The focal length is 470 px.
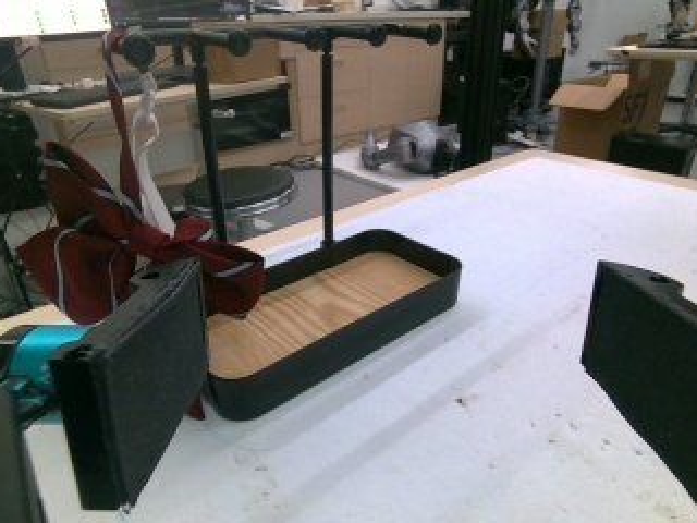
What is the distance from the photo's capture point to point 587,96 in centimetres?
211.3

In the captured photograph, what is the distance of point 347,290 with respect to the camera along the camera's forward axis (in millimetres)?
359

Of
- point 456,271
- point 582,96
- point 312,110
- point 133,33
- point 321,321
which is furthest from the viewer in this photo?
point 312,110

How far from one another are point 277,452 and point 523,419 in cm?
13.2

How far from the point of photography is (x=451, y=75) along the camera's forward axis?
3704 millimetres

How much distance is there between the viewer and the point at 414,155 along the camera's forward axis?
2.493 metres

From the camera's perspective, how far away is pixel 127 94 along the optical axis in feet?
4.496

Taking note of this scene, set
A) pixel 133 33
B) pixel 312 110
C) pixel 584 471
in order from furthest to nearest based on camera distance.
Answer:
pixel 312 110 > pixel 584 471 > pixel 133 33

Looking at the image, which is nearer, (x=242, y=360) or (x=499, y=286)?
(x=242, y=360)

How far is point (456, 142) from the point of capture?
2.614 m

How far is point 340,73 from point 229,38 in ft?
10.012

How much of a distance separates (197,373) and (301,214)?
2.113m

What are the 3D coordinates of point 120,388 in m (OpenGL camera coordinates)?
(-0.031, -0.017, -0.064)

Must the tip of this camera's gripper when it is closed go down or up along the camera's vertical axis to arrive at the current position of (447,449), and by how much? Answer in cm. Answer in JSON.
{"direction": "down", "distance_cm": 8.7}

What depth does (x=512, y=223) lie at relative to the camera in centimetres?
48.6

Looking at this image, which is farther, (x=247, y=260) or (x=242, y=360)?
(x=242, y=360)

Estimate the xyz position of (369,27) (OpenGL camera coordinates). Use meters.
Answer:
(0.012, 0.135, -0.272)

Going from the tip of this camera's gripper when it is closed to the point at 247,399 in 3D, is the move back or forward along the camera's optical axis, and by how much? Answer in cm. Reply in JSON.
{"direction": "forward", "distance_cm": 13.7}

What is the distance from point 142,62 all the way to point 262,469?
0.193 m

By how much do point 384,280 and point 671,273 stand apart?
241 millimetres

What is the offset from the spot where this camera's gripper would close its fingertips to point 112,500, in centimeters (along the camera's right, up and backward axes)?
(-4.2, -2.6, 4.9)

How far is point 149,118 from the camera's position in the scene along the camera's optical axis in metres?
0.240

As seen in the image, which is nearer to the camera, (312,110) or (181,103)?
(181,103)

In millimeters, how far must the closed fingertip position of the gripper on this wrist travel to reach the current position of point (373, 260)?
285

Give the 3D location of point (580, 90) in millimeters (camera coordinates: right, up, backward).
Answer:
(1060, 782, -2148)

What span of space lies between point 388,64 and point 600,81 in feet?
4.839

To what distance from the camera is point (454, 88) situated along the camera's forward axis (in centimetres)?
373.1
